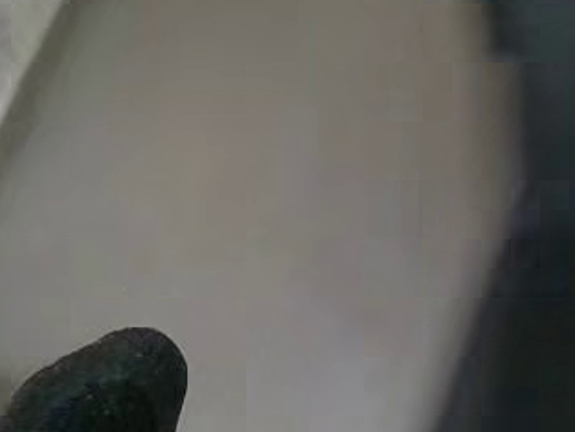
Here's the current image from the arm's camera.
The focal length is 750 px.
Work out how far point (109, 409) is from the camera's viewpoint.
A) 155 mm
B) 301 mm
C) 41 mm
D) 79 mm
D) 79 mm

What's the camera's distance to point (17, 401)?
A) 187 mm
B) 77 mm
C) 290 mm
D) 120 mm
B) 77 mm

distance from camera to point (146, 370)?
A) 89 mm
B) 188 mm
C) 129 mm
A) 89 mm

distance camera point (107, 405)
A) 79 mm
B) 11 mm
C) 21 mm
D) 41 mm
A) 79 mm

